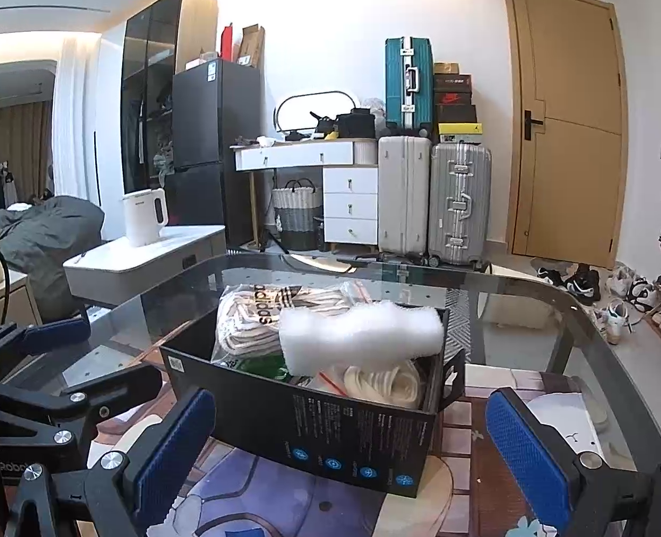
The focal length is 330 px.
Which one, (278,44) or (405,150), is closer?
(405,150)

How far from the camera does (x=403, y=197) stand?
186.5cm

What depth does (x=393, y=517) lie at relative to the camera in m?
0.148

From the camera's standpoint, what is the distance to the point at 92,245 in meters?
1.556

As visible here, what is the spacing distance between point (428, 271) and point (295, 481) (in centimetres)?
45.9

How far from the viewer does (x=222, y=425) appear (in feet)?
0.651

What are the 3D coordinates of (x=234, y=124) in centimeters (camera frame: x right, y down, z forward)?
(-70.9, -106.7, 220.3)

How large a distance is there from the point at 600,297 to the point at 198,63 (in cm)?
312.0

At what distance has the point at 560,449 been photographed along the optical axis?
6.0cm

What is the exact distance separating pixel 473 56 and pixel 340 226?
5.093 feet

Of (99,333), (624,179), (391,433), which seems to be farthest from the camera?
(624,179)

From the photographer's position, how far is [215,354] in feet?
0.655

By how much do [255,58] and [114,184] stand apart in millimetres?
1755

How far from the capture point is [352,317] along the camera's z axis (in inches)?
7.17

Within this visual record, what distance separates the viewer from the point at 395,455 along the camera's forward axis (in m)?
0.151

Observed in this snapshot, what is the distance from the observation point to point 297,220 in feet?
7.259

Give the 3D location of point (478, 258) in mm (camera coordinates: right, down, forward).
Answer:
(871, -74, 1816)

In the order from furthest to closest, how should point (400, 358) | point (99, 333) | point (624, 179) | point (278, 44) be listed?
1. point (278, 44)
2. point (624, 179)
3. point (99, 333)
4. point (400, 358)

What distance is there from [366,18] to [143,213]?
2.048 meters

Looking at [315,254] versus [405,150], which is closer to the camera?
[405,150]

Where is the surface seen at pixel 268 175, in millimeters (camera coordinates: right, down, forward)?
(-487, -731, 2482)

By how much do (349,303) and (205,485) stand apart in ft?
0.533

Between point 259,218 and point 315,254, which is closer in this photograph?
point 315,254
